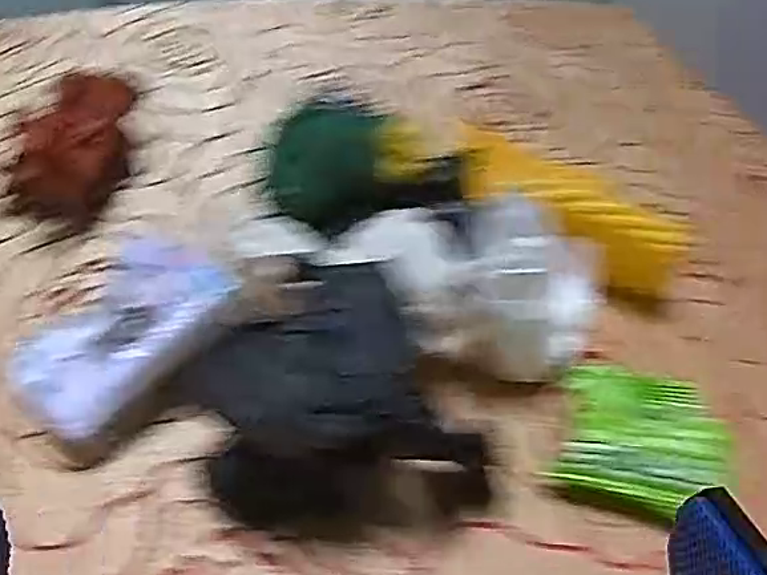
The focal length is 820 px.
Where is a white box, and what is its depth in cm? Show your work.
Pixel: (122, 348)
Endpoints: (34, 422), (209, 257)
Apparent span = √((209 − 34)² + (422 − 257)²) = 241 px
Real span ≈ 8.0 cm
Depth = focal length × real span / apparent span = 820 × 8.0 / 241 = 27.2 cm
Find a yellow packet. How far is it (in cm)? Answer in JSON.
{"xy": [601, 201], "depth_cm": 30.4}
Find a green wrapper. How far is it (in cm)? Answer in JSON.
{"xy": [640, 441], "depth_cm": 24.0}
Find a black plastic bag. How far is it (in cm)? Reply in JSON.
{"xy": [335, 413], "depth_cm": 20.1}
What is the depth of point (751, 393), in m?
0.285
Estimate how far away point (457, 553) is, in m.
0.235
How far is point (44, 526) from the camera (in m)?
0.236
